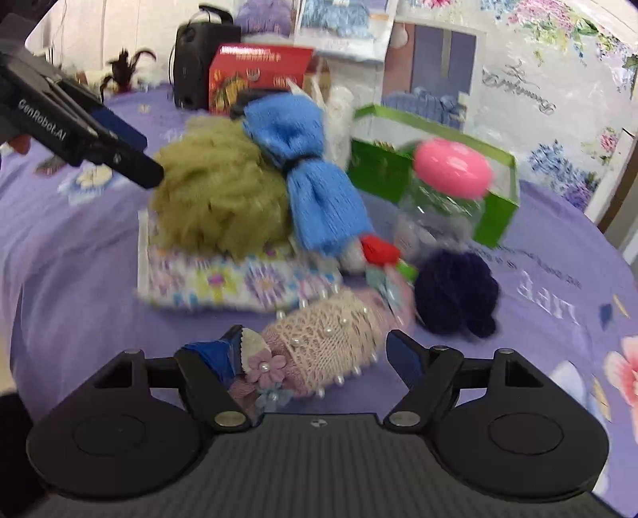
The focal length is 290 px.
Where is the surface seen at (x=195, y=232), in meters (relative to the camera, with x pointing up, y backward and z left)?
(0.019, -0.200, 0.090)

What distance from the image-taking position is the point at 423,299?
0.683ft

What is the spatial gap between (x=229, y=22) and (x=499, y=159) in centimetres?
68.2

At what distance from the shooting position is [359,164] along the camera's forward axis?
0.365 metres

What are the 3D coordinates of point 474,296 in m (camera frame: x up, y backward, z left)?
(-0.028, -0.200, -0.115)

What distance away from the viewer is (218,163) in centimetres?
18.6

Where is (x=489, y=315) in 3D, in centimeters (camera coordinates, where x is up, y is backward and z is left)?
(-4.3, -19.9, -13.0)

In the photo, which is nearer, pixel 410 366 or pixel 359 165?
pixel 410 366

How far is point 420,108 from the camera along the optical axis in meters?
0.501

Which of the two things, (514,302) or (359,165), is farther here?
(359,165)

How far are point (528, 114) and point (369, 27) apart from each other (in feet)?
1.114

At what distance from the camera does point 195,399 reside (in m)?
0.062

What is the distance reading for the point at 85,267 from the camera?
0.215 metres

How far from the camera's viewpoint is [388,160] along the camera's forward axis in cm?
33.9

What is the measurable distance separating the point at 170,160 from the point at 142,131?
0.416 meters

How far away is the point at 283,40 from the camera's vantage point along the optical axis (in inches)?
21.19

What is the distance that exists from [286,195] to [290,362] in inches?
4.83

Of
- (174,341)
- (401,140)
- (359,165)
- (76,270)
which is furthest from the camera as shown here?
(401,140)

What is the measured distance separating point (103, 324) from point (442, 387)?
22.7cm

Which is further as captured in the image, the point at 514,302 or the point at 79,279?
the point at 514,302

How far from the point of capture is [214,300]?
19.7 centimetres

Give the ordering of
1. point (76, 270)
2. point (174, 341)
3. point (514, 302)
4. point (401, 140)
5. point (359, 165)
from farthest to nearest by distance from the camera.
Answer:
1. point (401, 140)
2. point (359, 165)
3. point (514, 302)
4. point (76, 270)
5. point (174, 341)

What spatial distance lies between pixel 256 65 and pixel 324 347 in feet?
1.813
